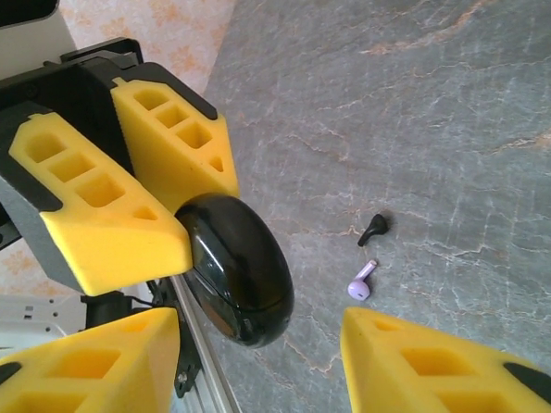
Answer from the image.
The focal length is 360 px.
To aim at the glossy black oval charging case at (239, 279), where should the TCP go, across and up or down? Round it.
1 cm to the left; 1 cm up.

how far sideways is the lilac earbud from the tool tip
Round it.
8 cm to the right.

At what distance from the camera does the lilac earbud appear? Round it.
28 cm.

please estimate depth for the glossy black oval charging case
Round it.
9 cm.

